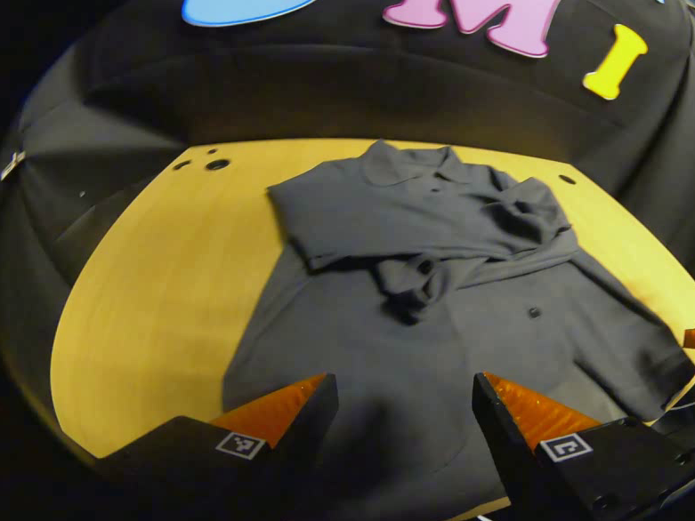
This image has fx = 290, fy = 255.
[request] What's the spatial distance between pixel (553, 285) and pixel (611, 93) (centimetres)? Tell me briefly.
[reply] I'd say 69.5 cm.
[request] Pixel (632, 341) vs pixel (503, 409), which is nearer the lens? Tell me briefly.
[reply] Looks like pixel (503, 409).
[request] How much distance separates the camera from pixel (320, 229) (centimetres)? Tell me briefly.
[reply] Its depth is about 30.9 cm.
